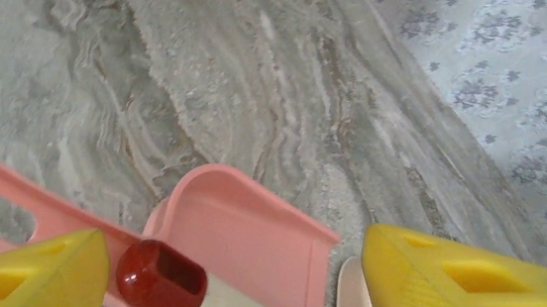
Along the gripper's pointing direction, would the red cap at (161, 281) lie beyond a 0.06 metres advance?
no
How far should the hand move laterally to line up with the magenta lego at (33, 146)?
I'd need a view that shows the magenta lego, and this one doesn't.
